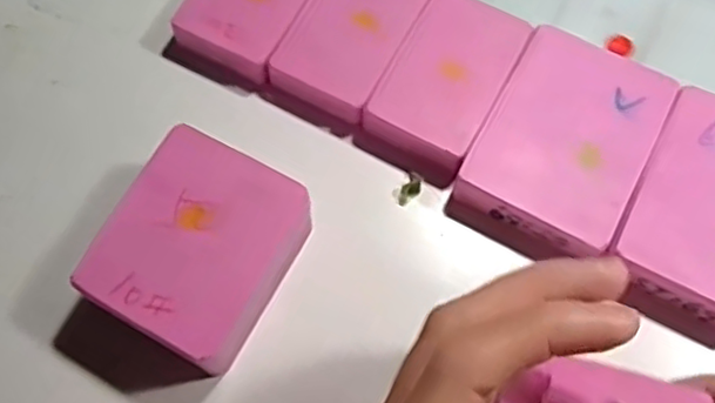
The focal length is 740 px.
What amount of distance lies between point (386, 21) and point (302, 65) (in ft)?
0.13

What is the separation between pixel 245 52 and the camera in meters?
0.30

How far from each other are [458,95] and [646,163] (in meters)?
0.07

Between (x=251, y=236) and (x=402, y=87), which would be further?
(x=402, y=87)

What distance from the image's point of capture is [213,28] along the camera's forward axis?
297mm

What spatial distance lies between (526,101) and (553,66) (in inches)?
0.77

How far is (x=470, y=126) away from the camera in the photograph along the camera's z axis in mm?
282

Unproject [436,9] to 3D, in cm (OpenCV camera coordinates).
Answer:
(3.2, -7.8, 30.1)

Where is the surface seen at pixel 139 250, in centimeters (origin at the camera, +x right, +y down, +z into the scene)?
(-7.3, 1.6, 24.5)

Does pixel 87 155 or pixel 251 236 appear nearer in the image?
pixel 251 236

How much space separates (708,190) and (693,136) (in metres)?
0.02

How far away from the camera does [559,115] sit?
0.28 metres

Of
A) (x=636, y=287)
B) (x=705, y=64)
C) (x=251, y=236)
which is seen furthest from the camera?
(x=705, y=64)

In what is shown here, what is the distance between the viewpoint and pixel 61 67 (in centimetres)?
31.1

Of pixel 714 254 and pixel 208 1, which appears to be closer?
pixel 714 254

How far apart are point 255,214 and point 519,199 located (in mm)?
96

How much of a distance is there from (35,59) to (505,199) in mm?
206

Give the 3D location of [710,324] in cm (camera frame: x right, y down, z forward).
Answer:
(12.4, 4.3, 26.8)

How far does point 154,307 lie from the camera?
240mm

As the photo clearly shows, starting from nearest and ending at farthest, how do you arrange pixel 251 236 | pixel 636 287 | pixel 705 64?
pixel 251 236 < pixel 636 287 < pixel 705 64

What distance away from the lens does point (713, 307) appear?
26.2 cm

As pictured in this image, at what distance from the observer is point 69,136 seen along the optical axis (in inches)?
11.83

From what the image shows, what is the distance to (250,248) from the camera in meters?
0.25
